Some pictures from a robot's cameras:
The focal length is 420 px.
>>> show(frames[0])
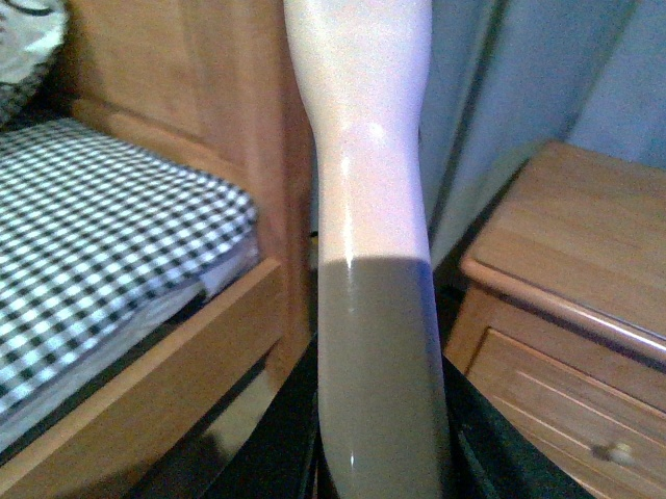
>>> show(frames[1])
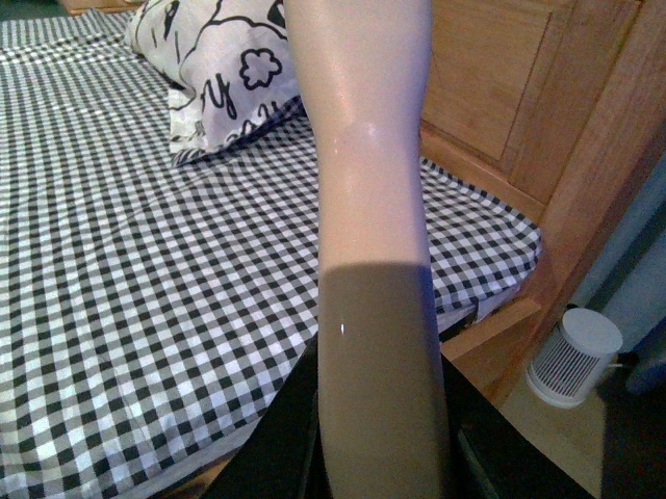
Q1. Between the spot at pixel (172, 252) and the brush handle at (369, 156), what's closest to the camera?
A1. the brush handle at (369, 156)

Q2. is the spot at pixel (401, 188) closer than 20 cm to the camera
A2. yes

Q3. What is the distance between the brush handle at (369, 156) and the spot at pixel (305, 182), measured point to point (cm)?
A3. roughly 51.4 cm

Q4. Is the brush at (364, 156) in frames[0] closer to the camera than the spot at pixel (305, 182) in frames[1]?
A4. yes

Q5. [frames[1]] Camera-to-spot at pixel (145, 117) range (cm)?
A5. roughly 73.7 cm

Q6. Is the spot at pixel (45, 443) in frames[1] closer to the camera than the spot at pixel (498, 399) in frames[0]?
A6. yes

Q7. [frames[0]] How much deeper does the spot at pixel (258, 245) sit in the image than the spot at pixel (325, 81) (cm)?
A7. roughly 41.1 cm

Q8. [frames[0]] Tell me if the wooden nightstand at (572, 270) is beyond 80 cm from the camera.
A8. no

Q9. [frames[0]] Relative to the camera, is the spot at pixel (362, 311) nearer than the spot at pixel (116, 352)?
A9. yes

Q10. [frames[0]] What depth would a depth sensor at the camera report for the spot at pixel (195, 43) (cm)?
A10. roughly 43.9 cm

